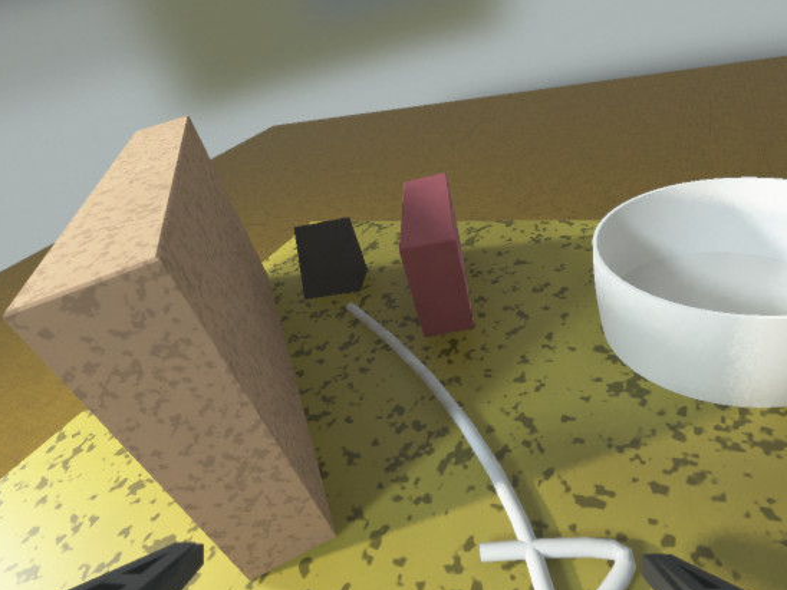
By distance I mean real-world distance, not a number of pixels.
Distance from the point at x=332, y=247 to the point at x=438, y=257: 12cm
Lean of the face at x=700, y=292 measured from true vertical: 90°
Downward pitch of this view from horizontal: 32°
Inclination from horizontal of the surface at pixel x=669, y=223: 86°
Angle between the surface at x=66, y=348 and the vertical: 0°
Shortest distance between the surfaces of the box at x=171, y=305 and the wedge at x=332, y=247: 2cm
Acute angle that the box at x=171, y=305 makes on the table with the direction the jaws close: 66°
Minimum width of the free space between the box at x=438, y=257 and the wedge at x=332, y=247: 4cm
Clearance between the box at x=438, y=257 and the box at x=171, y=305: 8cm
